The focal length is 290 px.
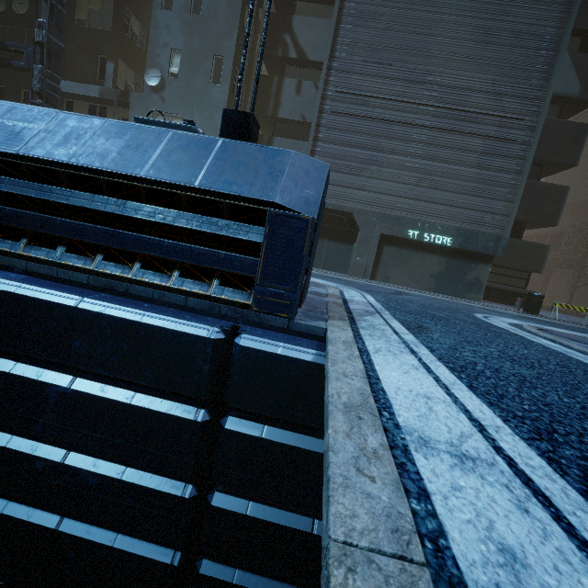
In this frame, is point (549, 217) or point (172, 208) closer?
point (172, 208)

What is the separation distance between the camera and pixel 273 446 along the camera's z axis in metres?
3.11

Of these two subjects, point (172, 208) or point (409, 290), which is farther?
point (409, 290)

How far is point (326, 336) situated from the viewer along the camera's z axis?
125 inches

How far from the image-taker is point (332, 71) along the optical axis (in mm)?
12695

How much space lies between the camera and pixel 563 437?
70.7 inches

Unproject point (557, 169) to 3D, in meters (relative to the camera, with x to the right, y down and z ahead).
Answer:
(13.98, -6.61, 15.61)

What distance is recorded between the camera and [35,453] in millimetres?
3480

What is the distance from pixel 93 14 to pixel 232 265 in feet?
75.1

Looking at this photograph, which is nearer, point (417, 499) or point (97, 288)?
point (417, 499)

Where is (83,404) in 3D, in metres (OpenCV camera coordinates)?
(-2.37, 1.24, 3.30)

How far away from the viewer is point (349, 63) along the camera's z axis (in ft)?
41.3

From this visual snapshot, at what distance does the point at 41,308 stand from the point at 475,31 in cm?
1715

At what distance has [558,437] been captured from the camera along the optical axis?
5.84 feet

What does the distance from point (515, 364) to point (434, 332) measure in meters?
1.10

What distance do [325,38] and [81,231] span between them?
58.0 ft

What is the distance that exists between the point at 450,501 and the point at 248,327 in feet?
8.22

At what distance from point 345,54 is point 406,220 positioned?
24.6 feet

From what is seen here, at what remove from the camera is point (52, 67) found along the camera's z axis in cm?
1388

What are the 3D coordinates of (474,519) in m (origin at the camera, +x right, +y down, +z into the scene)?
(0.65, 0.81, 1.06)

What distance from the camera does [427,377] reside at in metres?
2.38

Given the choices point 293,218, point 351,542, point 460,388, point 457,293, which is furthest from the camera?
point 457,293

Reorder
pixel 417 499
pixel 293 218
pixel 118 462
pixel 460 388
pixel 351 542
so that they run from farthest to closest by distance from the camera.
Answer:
pixel 118 462 > pixel 293 218 > pixel 460 388 > pixel 417 499 > pixel 351 542
